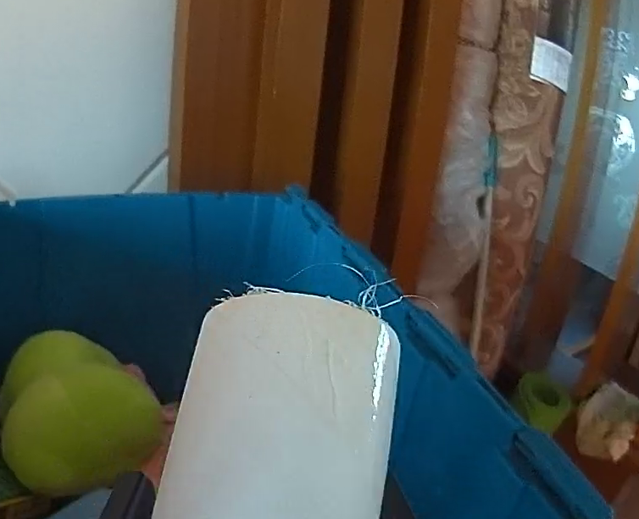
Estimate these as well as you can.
| shallower of the spot at [383, 278] and the spot at [1, 416] | spot at [383, 278] |
| the spot at [423, 317] z distance from camera (cm) | 30.9 |
| closer to camera (the spot at [386, 353] vs the spot at [583, 346]) | spot at [386, 353] |
